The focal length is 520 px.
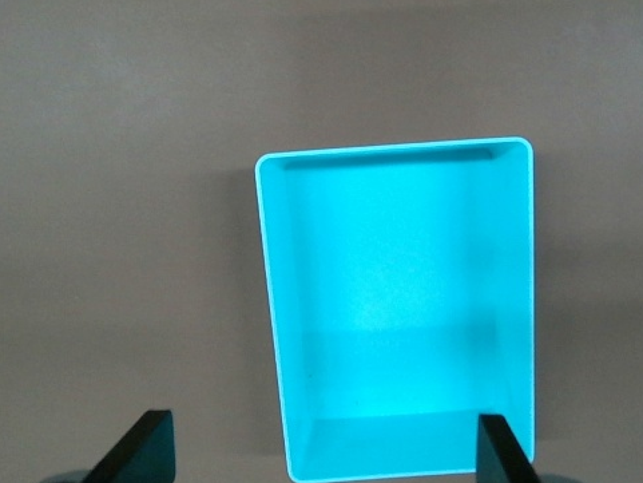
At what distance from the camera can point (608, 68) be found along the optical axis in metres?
0.491

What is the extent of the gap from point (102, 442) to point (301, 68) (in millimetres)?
472

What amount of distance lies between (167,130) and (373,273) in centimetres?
25.9

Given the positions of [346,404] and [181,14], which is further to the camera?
[346,404]

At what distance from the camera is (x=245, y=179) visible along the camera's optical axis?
1.783 feet

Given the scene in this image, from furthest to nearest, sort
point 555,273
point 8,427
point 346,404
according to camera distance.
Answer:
1. point 8,427
2. point 346,404
3. point 555,273

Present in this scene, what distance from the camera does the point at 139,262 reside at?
569 millimetres

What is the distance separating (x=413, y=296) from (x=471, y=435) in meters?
0.156

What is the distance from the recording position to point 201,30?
520 mm

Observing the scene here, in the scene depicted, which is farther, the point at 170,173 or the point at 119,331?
the point at 119,331

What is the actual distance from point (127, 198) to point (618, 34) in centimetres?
52.6

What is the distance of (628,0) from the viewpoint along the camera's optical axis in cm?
47.9

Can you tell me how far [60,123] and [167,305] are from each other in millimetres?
217

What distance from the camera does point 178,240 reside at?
0.561 m

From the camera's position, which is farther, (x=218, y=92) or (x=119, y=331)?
(x=119, y=331)

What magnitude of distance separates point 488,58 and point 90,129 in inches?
16.18

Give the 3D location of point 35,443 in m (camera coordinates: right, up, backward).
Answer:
(-0.326, -0.231, -0.619)

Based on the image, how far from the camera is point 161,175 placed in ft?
1.805

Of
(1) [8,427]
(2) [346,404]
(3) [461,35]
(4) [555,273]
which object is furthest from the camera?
(1) [8,427]

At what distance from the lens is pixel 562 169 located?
51.3 cm

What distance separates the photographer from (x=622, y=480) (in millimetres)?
567

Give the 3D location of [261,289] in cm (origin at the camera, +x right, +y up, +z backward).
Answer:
(-6.3, -5.1, -56.3)

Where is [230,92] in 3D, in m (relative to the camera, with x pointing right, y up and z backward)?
(-0.091, 0.150, -0.529)
